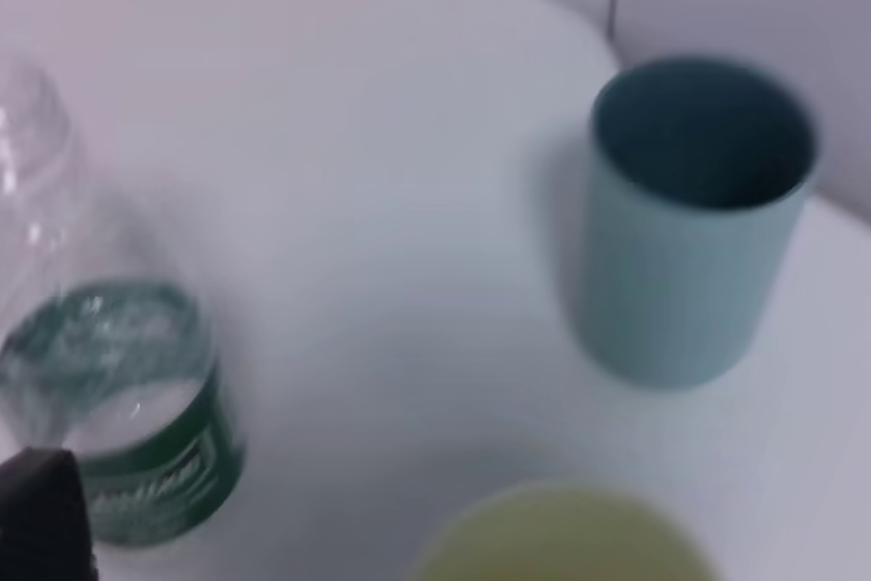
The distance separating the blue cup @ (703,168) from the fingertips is 29.7 centimetres.
